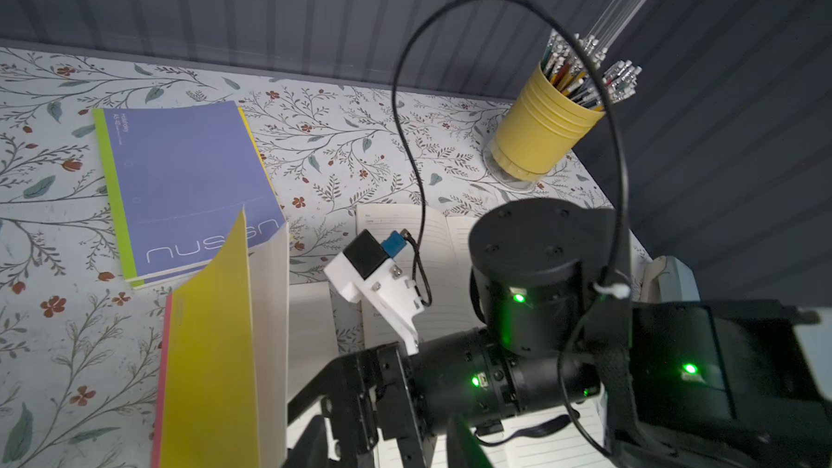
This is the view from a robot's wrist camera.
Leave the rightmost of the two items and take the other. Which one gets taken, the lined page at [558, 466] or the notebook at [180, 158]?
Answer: The notebook.
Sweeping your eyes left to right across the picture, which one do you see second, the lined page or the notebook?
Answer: The lined page.
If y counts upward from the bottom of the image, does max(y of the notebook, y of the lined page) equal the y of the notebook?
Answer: Yes.
